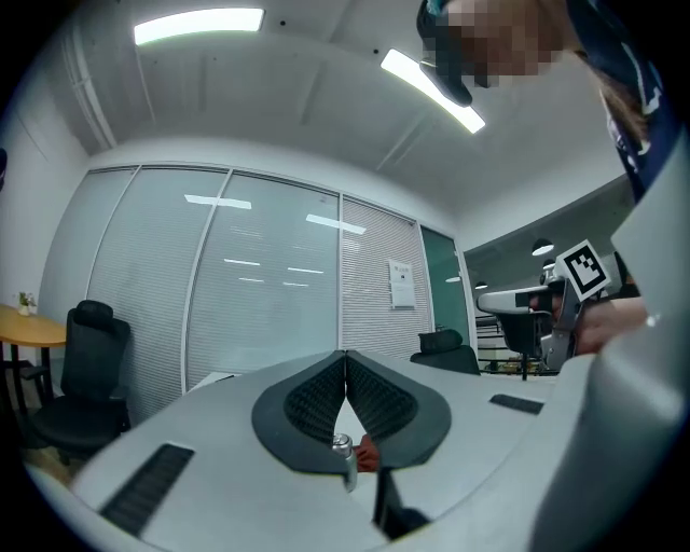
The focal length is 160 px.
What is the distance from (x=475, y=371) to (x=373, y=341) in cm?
80.8

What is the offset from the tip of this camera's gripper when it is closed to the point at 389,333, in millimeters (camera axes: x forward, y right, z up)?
(1285, 407, -498)

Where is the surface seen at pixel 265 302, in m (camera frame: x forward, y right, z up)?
(1.072, -0.552, -0.207)

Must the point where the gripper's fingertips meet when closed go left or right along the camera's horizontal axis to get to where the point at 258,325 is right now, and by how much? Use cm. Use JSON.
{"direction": "left", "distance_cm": 59.4}

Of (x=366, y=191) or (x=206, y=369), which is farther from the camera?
(x=366, y=191)

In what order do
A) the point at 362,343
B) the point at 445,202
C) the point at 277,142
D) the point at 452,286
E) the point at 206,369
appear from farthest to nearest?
1. the point at 445,202
2. the point at 452,286
3. the point at 277,142
4. the point at 362,343
5. the point at 206,369

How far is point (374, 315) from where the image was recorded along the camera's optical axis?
1387 mm

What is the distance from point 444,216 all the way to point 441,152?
109.9 cm

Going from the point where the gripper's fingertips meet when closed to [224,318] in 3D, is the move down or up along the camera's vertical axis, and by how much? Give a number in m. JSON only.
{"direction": "down", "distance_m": 0.253}

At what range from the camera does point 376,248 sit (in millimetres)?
1617

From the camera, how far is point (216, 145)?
117.3 centimetres

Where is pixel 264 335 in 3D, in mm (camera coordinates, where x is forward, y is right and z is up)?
(1005, -542, -430)

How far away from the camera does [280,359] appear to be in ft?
3.276

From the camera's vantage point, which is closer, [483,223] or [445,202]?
[483,223]

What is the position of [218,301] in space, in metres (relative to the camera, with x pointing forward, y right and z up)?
(0.938, -0.856, -0.193)

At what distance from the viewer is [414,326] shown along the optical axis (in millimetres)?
1534

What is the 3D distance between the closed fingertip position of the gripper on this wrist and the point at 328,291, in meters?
1.182

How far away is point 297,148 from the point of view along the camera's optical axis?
1.580 meters

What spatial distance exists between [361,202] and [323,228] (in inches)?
23.62

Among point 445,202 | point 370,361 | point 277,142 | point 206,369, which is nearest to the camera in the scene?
point 370,361

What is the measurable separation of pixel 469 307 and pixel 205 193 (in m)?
3.448

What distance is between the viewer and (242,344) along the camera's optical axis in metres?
0.929

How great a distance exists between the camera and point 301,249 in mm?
1285

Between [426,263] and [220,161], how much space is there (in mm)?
2486

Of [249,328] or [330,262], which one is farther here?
[330,262]

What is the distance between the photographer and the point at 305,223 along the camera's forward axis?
1367mm

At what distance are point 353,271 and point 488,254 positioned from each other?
8.846 ft
